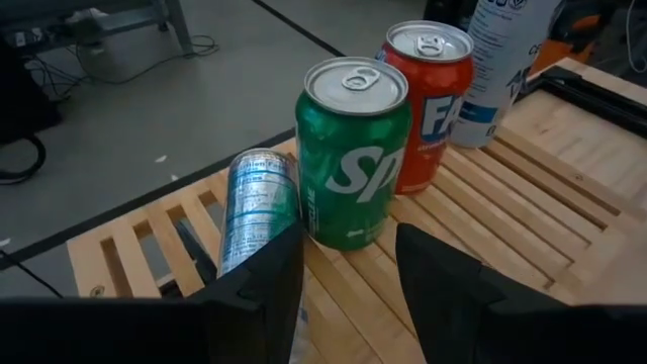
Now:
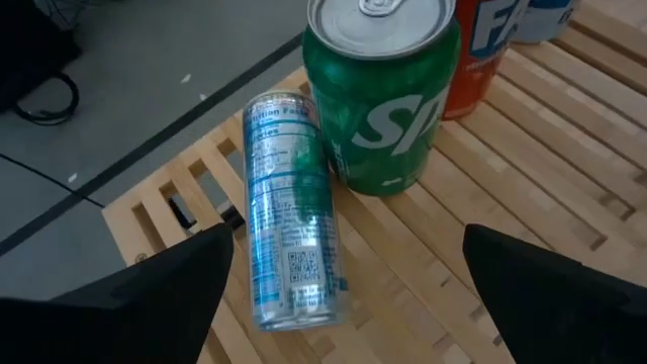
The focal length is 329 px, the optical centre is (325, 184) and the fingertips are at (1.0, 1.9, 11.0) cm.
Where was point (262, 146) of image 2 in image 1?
[246, 188]
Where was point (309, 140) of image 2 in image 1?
[287, 190]
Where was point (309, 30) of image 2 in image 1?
[305, 93]
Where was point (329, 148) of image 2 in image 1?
[303, 197]
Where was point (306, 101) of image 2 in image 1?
[288, 161]
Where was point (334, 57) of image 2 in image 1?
[319, 113]
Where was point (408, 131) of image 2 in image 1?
[372, 180]
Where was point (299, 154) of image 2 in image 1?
[277, 200]
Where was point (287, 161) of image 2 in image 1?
[266, 202]
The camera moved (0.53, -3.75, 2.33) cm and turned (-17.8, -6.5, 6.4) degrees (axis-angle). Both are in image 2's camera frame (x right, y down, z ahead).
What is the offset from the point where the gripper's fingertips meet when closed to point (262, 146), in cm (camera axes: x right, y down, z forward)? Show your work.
Match in image 1: (246, 188)
Lens distortion: small
Without the rotation = (246, 188) rotated by (17.8, 6.5, -6.4) degrees = (277, 91)
Parallax in y = 91 − 146 = -55 px
Pixels from centre = 91 − 184 = -93 px
Depth = (focal length × move down − pixels from centre × move ahead) ÷ parallax = (329 × (-3.75) − (-93) × 2.33) ÷ (-55) = (-1233.75 − (-216.69)) ÷ (-55) = -1017.06 ÷ (-55) = 18.5 cm
Right of the camera = (x − centre x) × depth ÷ focal length = (262 − 325) × 18.5 ÷ 329 = -3.5 cm
Down from the camera = (y − centre y) × depth ÷ focal length = (146 − 184) × 18.5 ÷ 329 = -2.1 cm
Offset = (right, down, depth) − fingertips = (-3.5, -2.1, 18.5) − (1.0, 1.9, 11.0) = (-4.5, -4.0, 7.5) cm
Between the fingers? no
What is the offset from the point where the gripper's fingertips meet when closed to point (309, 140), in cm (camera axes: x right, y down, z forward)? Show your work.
Match in image 1: (287, 190)
Lens distortion: small
Without the rotation = (287, 190) rotated by (17.8, 6.5, -6.4) degrees = (319, 88)
Parallax in y = 88 − 140 = -52 px
Pixels from centre = 88 − 184 = -96 px
Depth = (focal length × move down − pixels from centre × move ahead) ÷ parallax = (329 × (-3.75) − (-96) × 2.33) ÷ (-52) = (-1233.75 − (-223.68)) ÷ (-52) = -1010.07 ÷ (-52) = 19.4 cm
Right of the camera = (x − centre x) × depth ÷ focal length = (309 − 325) × 19.4 ÷ 329 = -0.9 cm
Down from the camera = (y − centre y) × depth ÷ focal length = (140 − 184) × 19.4 ÷ 329 = -2.6 cm
Offset = (right, down, depth) − fingertips = (-0.9, -2.6, 19.4) − (1.0, 1.9, 11.0) = (-1.9, -4.5, 8.4) cm
Between the fingers? no
